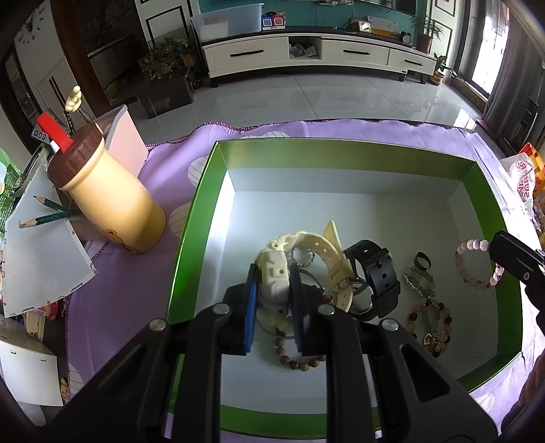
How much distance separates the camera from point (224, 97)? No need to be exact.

1.26 metres

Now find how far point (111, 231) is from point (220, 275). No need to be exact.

0.12 metres

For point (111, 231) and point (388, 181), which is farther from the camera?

Point (388, 181)

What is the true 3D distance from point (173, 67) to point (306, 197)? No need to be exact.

1.70 metres

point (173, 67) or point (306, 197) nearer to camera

Point (306, 197)

